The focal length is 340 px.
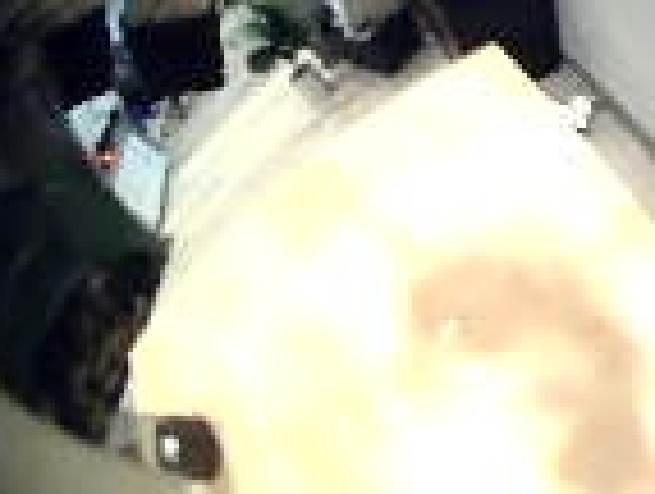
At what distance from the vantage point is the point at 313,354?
0.532 meters

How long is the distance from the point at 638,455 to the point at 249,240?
2.331 ft

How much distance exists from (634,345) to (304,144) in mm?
2002

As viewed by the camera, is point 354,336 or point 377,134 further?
point 377,134

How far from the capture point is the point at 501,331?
353mm

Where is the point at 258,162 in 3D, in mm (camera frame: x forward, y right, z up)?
(2318, -448, 498)

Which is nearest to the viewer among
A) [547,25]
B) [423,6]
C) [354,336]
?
[354,336]

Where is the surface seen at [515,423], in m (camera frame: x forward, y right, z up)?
(0.312, 0.177, -0.197)

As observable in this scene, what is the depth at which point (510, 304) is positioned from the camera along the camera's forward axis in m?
0.356

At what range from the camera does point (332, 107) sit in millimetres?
2070

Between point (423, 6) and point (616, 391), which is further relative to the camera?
point (423, 6)

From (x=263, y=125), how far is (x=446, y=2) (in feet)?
5.504

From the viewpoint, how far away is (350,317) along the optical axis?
0.506 metres

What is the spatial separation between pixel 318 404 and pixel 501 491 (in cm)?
27.6

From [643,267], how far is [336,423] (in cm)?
44.6

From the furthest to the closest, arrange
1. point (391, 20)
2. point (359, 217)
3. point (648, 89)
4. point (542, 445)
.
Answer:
point (391, 20)
point (648, 89)
point (359, 217)
point (542, 445)

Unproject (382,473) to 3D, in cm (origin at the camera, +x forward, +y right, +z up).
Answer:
(40.6, 3.7, -28.0)

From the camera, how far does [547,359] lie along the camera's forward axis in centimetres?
30.8

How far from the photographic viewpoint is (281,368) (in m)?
0.570

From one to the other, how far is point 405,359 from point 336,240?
0.724ft

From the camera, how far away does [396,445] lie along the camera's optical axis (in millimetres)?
403

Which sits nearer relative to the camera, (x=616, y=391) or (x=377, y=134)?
(x=616, y=391)

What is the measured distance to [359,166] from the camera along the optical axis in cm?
60.2
